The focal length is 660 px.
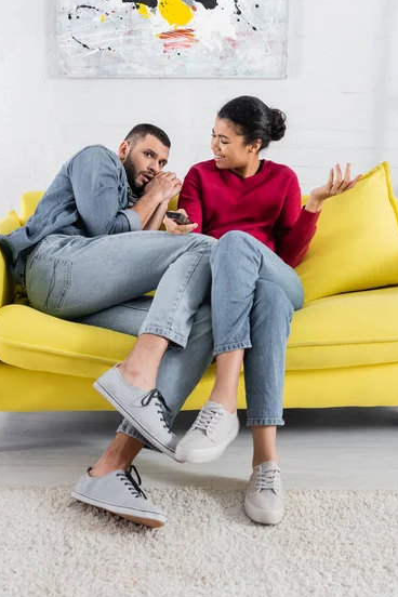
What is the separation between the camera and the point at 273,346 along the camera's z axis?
1626mm

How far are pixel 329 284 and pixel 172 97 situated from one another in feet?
4.24

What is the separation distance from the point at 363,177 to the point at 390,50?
3.16ft

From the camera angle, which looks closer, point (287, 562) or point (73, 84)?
point (287, 562)

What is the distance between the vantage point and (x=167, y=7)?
2887 millimetres

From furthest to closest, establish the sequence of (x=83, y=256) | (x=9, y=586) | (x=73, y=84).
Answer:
(x=73, y=84) > (x=83, y=256) > (x=9, y=586)

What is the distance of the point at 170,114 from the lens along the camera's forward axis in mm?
2997

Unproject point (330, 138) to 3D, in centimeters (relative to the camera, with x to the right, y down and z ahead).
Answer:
(60, -73, 304)

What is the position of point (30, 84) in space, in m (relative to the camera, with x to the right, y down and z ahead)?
(-0.76, -0.96, 2.97)

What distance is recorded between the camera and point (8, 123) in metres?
3.00

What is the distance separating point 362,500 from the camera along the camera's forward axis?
5.27 ft

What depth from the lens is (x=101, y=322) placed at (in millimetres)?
1872

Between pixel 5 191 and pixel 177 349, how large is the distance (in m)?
1.75

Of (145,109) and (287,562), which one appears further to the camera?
(145,109)

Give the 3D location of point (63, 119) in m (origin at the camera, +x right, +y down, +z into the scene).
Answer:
(-0.62, -0.81, 3.00)

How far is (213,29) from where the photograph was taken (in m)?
2.91

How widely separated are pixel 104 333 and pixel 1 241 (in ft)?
1.47

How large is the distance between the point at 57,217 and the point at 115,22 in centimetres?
134

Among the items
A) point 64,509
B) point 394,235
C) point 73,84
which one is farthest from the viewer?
point 73,84

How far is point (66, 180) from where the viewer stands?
2038mm

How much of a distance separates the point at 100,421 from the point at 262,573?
1.05 meters

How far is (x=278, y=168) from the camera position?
2281 millimetres

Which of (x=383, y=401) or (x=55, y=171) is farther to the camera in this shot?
(x=55, y=171)
